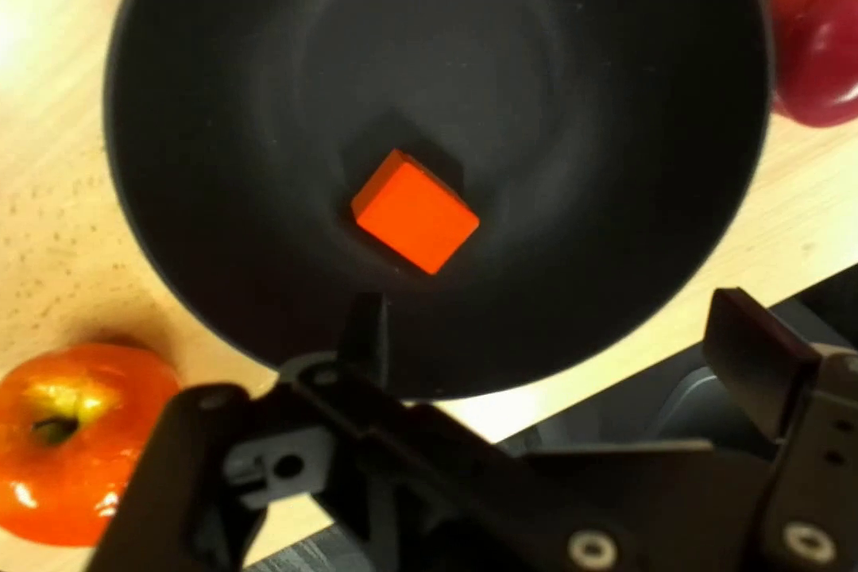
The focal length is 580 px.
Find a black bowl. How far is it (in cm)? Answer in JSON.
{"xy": [580, 108], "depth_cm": 20.1}
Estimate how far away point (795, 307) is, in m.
1.291
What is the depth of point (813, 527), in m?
0.069
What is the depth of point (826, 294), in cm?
151.9
